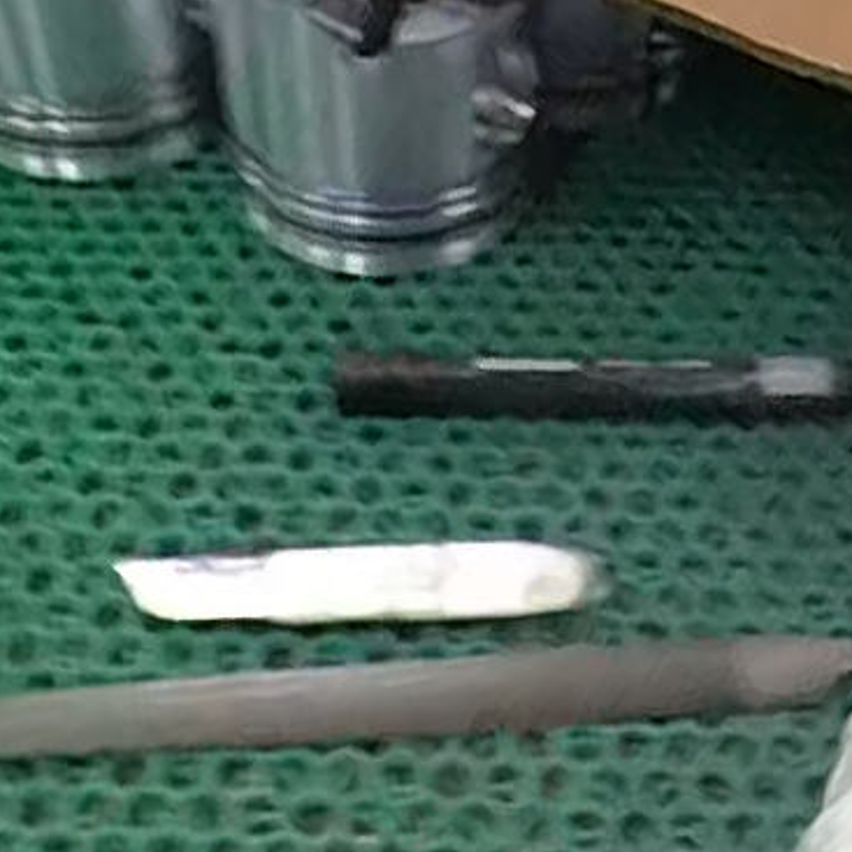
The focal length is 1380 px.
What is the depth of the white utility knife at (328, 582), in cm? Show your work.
Edges: (129, 594), (603, 575)
True size parallel to the image plane: about 11.7 cm
Size in the image = sqrt((603 - 129)^2 + (594 - 575)^2) = 474 px
Depth = focal length * true size / size in the image = 1380 * 11.7 / 474 = 34.1 cm
